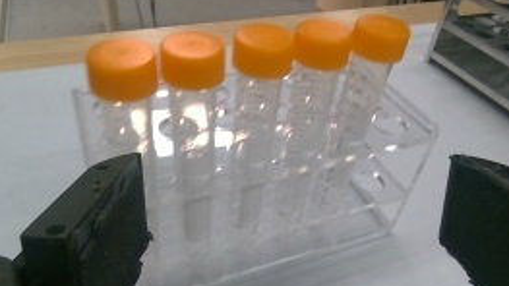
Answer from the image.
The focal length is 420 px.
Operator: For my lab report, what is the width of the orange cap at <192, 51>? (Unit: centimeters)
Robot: Approximately 1.9 cm.
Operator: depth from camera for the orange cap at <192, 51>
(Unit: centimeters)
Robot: Approximately 12.9 cm.
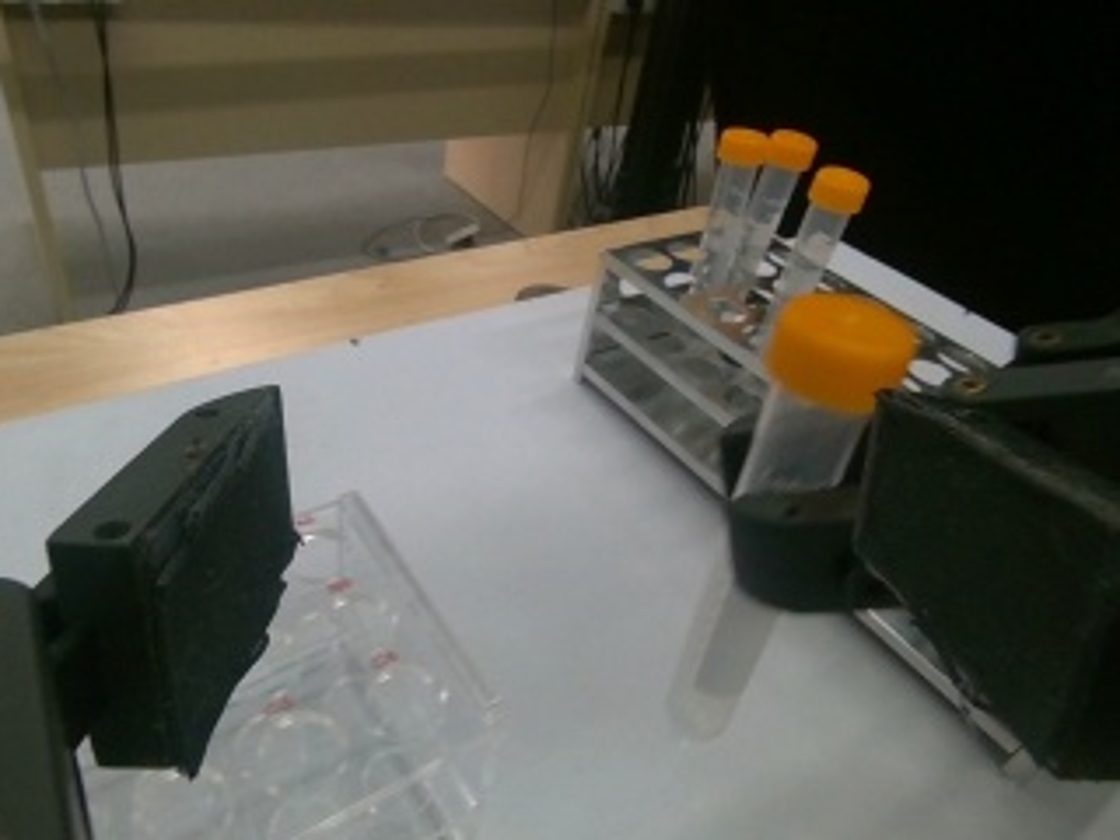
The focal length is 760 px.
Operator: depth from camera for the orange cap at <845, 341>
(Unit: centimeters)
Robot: Approximately 11.5 cm.
